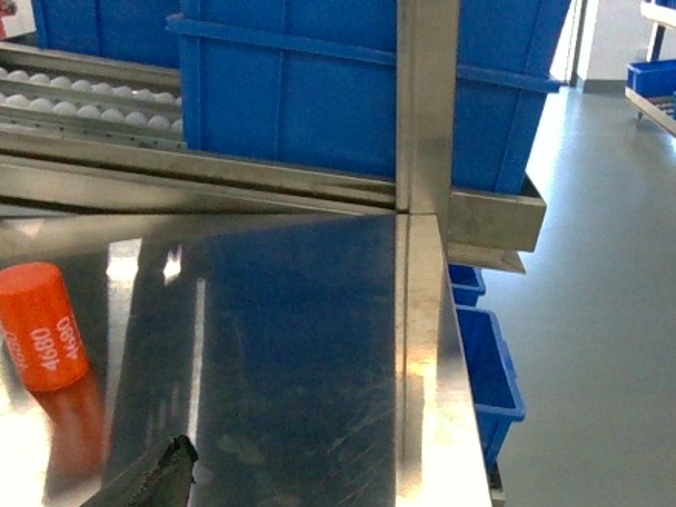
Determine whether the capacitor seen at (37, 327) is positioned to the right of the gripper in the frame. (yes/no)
No.
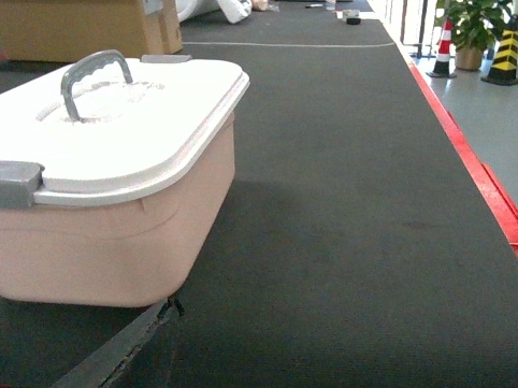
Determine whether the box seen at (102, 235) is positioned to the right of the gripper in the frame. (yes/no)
No.
